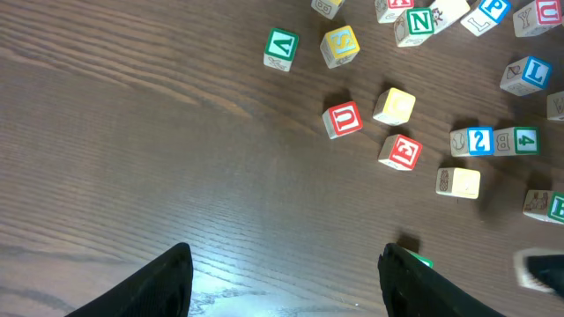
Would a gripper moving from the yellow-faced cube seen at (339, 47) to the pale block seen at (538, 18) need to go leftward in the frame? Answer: No.
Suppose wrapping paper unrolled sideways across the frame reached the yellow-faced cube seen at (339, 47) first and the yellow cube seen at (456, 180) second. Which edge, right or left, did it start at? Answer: Left.
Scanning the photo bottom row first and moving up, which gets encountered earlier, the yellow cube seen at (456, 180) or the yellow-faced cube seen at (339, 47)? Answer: The yellow cube.
